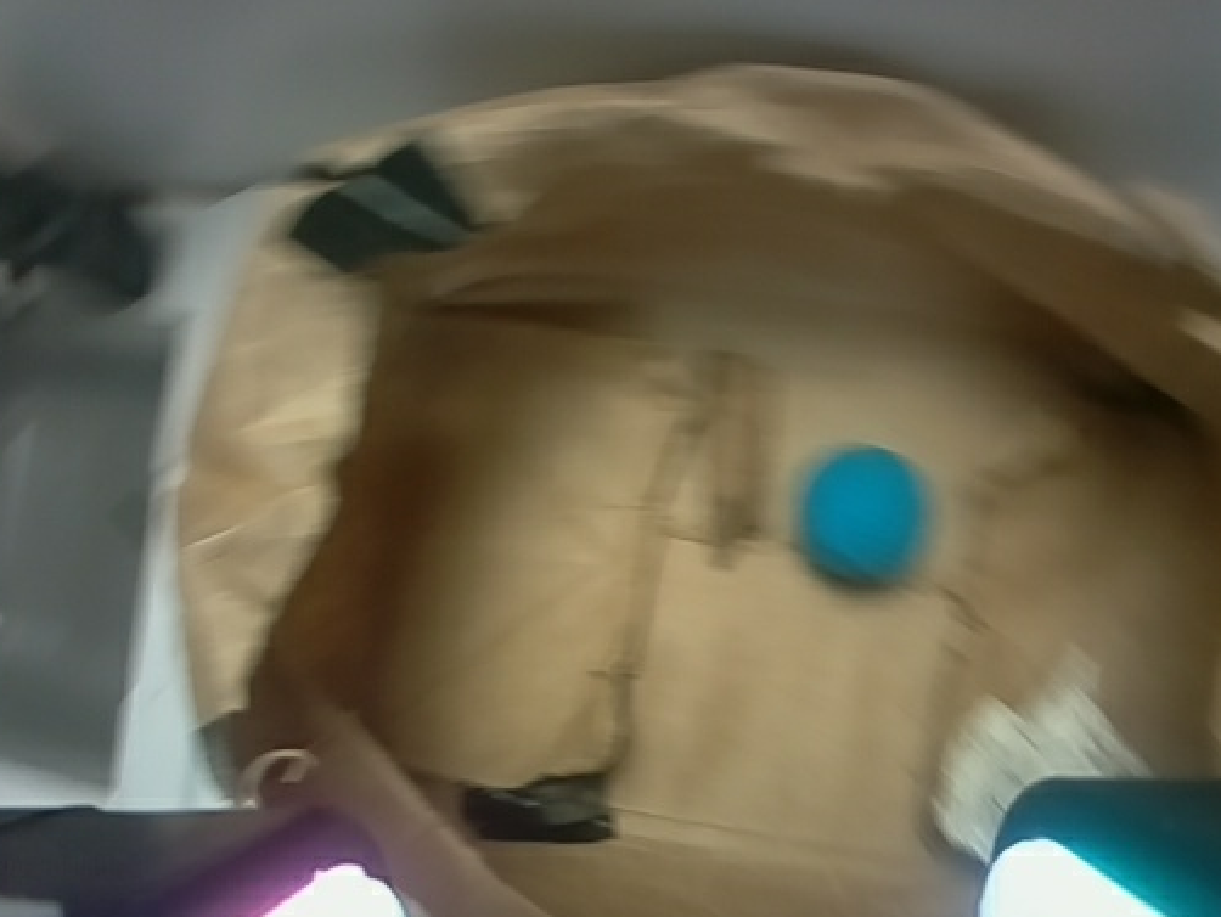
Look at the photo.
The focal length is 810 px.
Input: Is the blue ball more than 6 centimetres in width?
Output: No
Input: Give the pixel coordinates of a brown paper bag.
Output: [290, 490]
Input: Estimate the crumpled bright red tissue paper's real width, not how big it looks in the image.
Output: Crumpled bright red tissue paper not visible
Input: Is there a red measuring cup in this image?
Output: No
